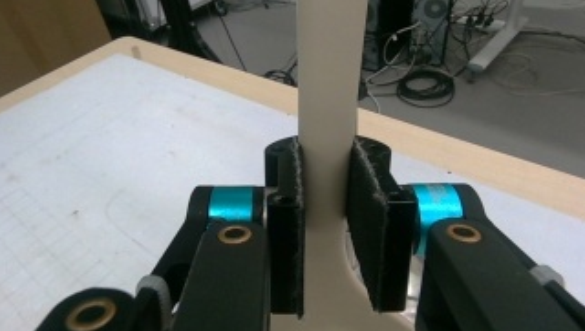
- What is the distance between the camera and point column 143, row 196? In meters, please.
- Point column 143, row 196 sits about 0.410 m away.
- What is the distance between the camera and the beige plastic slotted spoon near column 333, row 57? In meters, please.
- The beige plastic slotted spoon near column 333, row 57 sits about 0.096 m away.
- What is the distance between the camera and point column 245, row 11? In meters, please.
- Point column 245, row 11 sits about 2.443 m away.
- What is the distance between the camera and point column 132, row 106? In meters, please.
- Point column 132, row 106 sits about 0.545 m away.
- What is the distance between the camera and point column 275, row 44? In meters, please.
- Point column 275, row 44 sits about 2.069 m away.
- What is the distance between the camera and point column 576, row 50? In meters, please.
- Point column 576, row 50 sits about 1.666 m away.
